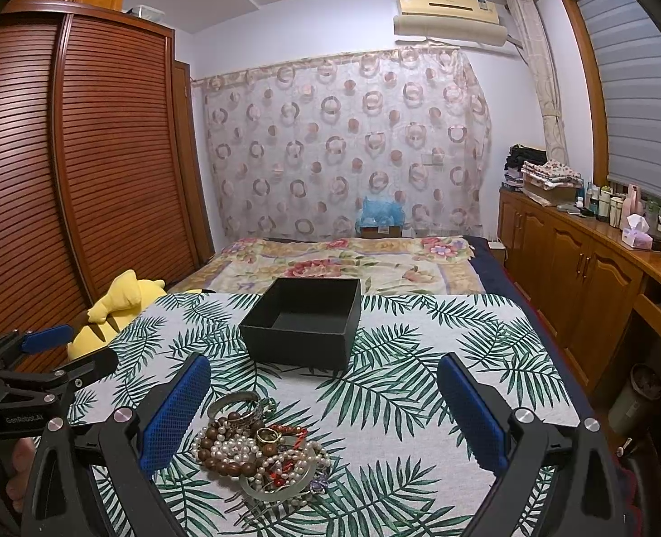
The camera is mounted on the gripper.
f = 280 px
Is the point at 489,433 nearer the camera than the point at 339,212 is? Answer: Yep.
From the camera, how far is the point at 428,184? (Unit: meters) Answer: About 1.99 m.
Camera distance of the point at 519,327? (Unit: meters) Answer: About 0.33 m.
